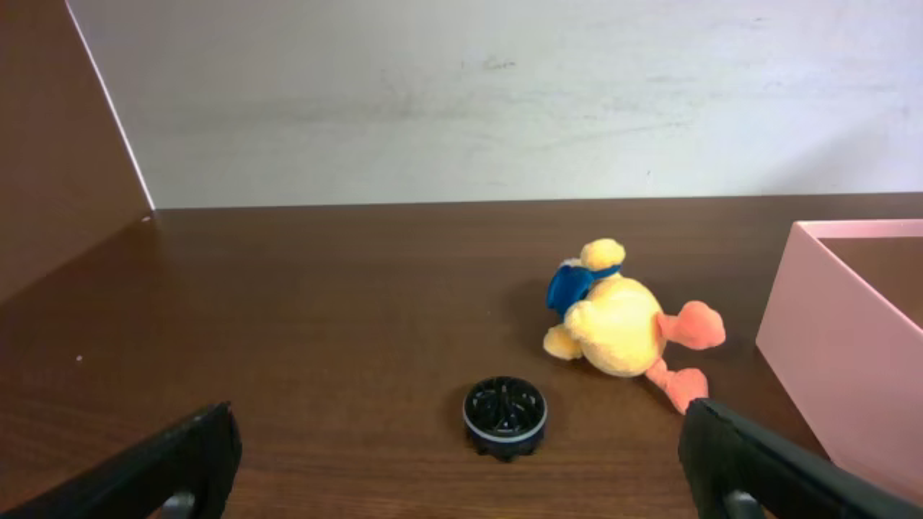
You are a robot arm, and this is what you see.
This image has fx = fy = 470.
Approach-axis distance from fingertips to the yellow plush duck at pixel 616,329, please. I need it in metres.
0.183m
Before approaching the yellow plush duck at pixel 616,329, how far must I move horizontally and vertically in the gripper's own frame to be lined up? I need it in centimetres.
right 10.0cm and down 10.2cm
